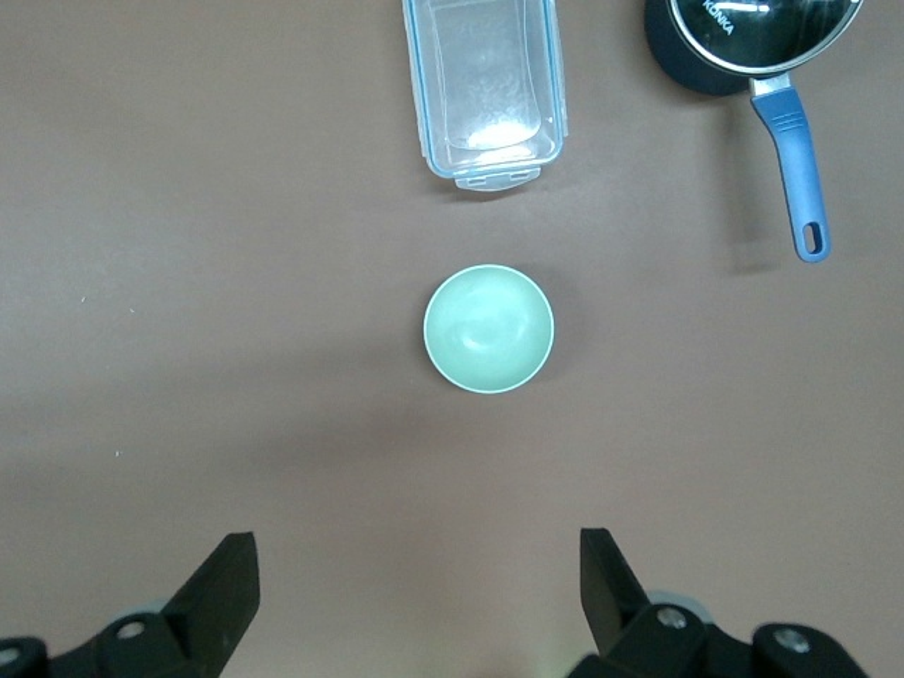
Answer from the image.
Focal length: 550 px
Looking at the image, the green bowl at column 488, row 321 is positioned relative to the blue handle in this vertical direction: down.
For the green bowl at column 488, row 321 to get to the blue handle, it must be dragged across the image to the right.
